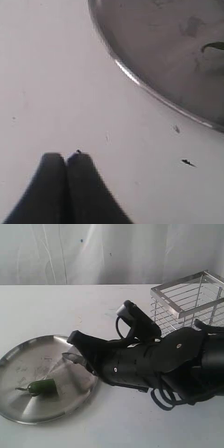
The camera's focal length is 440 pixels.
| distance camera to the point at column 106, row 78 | 28 centimetres |
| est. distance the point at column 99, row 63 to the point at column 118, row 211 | 20 centimetres |
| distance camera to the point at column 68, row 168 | 11 centimetres |
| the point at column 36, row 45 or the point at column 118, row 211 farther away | the point at column 36, row 45 |
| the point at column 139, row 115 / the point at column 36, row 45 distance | 9 centimetres |
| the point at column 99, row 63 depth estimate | 29 centimetres |
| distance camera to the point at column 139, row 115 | 26 centimetres |
